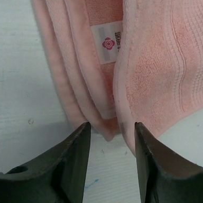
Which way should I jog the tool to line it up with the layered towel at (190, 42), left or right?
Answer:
Right
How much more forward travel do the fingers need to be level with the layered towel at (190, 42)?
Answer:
74 mm
